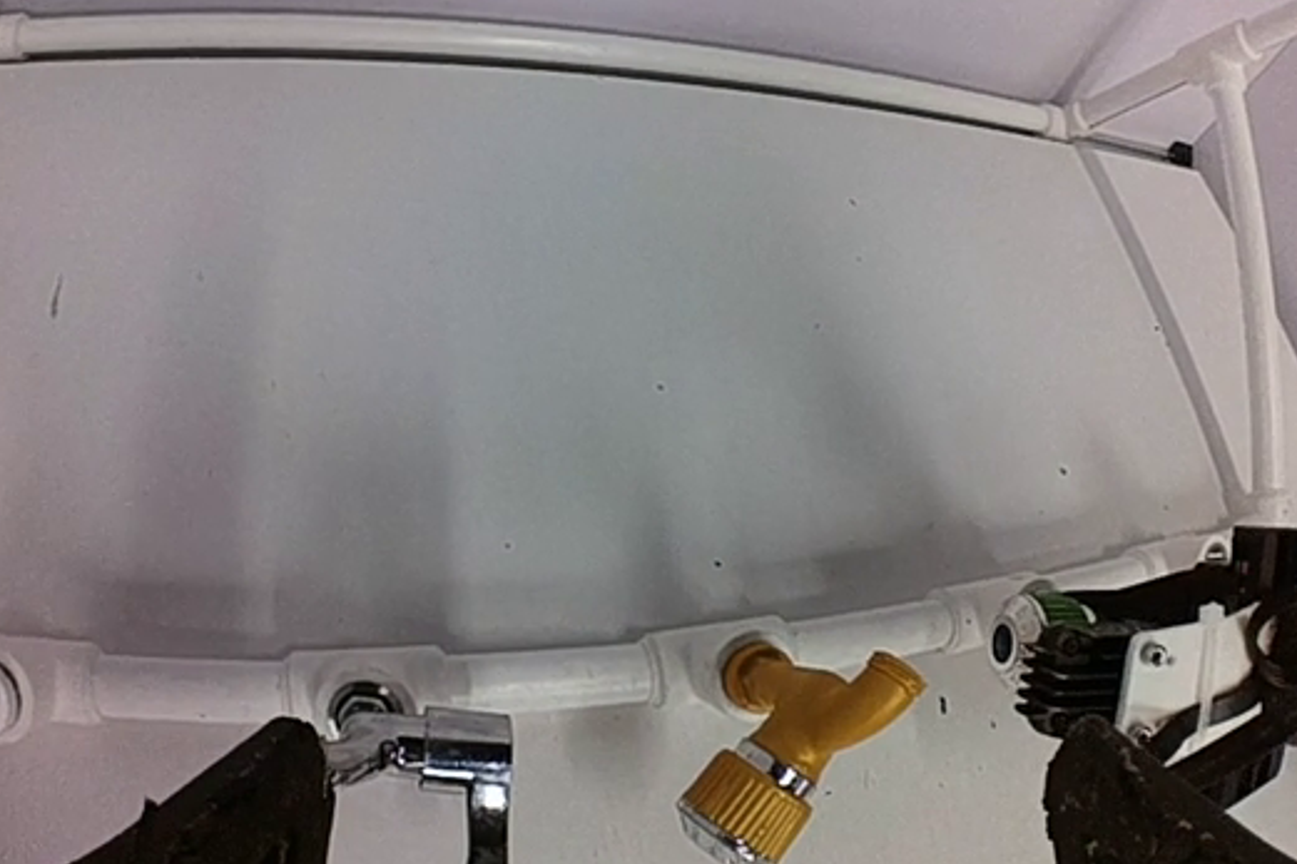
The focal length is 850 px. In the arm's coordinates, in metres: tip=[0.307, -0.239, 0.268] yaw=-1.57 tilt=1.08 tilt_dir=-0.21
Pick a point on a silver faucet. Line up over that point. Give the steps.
Silver faucet: pixel (454, 748)
Going straight down, the gripper lands at: (498, 808)
Gap right in the picture ≈ -0.015 m
Gap up in the picture ≈ 0.018 m
Picture right, in the arm's axes = (cos(yaw), sin(yaw)) = (cos(-1.57), sin(-1.57)) = (0.001, -1.000)
Picture up, in the arm's axes = (-sin(yaw), cos(yaw)) = (1.000, 0.001)
Move = gap right × picture right + gap up × picture up = -0.015 × (0.001, -1.000) + 0.018 × (1.000, 0.001) = (0.018, 0.015) m
New position = tip + move = (0.307, -0.239) + (0.018, 0.015) = (0.325, -0.224) m
Distance to move = √(0.018² + 0.015²) = 0.023 m
Lined up to begin with (within 0.02 m)? 0.023 ≥ 0.02, so no
